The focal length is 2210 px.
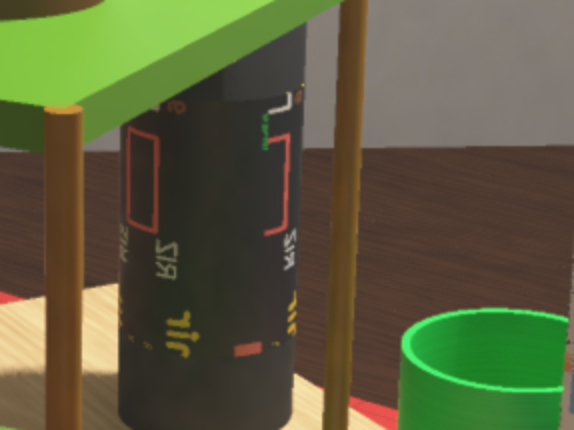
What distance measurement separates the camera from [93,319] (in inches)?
41.96

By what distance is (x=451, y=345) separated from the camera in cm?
87.3

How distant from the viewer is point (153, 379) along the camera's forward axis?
3.041 ft

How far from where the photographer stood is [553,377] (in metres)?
0.877

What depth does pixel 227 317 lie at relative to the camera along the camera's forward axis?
2.993 feet

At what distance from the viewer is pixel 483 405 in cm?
80.1

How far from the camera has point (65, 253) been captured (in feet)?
1.967

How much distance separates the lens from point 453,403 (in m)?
0.807

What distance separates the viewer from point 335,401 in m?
0.843
